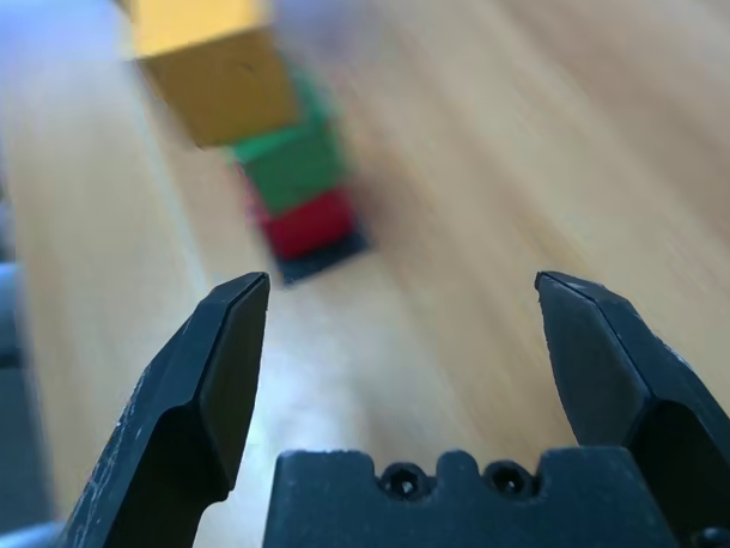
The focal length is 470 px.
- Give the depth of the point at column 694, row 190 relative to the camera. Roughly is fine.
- ~225 millimetres
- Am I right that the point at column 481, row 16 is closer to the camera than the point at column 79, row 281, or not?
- no
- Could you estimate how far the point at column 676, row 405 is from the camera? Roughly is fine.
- ~76 millimetres
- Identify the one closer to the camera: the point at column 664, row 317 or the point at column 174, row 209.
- the point at column 664, row 317
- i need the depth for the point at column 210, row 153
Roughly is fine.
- ~265 millimetres
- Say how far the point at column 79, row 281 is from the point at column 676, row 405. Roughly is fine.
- ~261 millimetres
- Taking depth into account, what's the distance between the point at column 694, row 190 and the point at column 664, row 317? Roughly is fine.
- ~68 millimetres
